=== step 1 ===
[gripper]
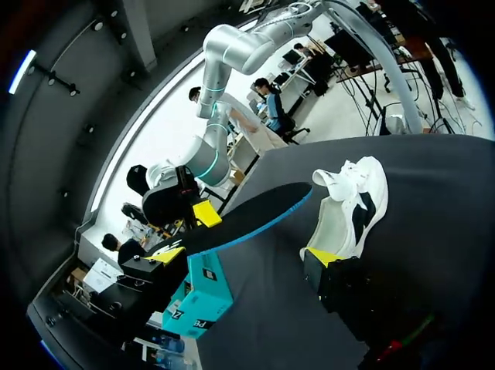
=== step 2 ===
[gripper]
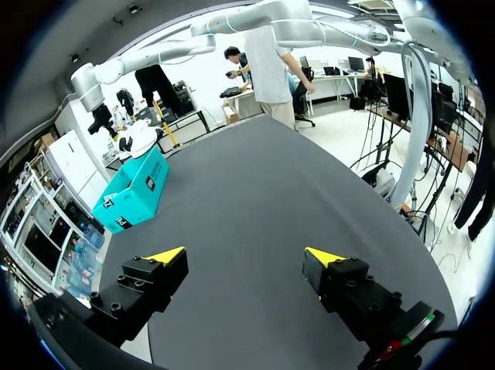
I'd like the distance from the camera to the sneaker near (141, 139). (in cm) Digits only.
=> 43.8
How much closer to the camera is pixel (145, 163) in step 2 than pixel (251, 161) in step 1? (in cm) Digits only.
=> 261.6
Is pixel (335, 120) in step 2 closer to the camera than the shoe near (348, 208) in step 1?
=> No
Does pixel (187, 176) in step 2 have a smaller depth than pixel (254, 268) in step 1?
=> No
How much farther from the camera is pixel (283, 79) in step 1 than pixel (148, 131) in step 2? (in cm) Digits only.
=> 254.3
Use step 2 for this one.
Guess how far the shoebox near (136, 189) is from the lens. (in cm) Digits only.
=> 48.8
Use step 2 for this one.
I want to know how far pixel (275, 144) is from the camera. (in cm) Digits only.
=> 67.8
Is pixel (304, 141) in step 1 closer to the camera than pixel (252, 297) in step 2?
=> No
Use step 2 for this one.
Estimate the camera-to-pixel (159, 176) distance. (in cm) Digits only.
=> 70.2
